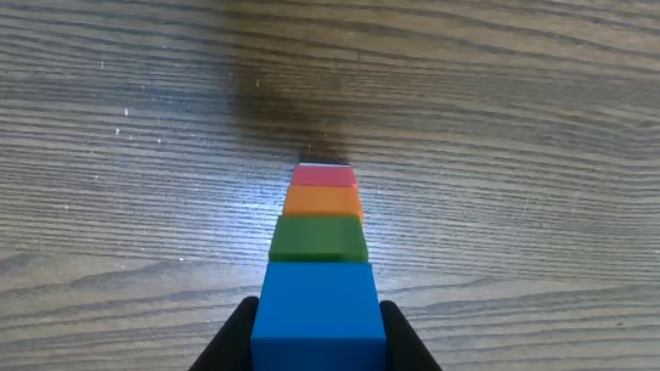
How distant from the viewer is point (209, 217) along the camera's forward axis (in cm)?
20.6

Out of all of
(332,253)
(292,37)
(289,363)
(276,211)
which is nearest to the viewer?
(289,363)

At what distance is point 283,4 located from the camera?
18.0cm

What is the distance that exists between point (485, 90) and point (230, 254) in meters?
0.154

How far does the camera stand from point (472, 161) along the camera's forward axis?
20.4 cm

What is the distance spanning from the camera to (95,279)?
213 mm

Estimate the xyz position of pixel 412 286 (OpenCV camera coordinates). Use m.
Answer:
(0.046, 0.057, 0.223)

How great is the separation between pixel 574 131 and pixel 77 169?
24.9 centimetres

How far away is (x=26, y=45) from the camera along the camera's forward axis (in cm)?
17.9

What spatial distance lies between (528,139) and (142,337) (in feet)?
0.777

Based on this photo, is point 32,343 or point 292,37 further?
point 32,343

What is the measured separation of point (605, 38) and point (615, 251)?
113 mm

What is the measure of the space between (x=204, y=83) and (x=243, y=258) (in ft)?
0.303

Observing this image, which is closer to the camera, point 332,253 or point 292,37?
point 332,253

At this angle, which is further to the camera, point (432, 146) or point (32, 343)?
point (32, 343)

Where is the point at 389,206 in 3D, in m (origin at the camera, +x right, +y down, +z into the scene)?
(0.031, 0.011, 0.208)

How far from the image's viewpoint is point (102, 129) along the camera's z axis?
0.625 ft

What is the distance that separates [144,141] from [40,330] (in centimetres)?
13.2

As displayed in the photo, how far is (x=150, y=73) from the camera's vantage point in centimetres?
18.5

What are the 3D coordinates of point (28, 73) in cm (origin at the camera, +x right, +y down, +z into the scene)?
(-14.1, -5.2, 18.2)

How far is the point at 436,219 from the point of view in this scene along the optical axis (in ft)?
0.694

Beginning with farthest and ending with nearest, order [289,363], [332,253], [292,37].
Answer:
[292,37] → [332,253] → [289,363]

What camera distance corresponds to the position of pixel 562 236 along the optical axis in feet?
0.715
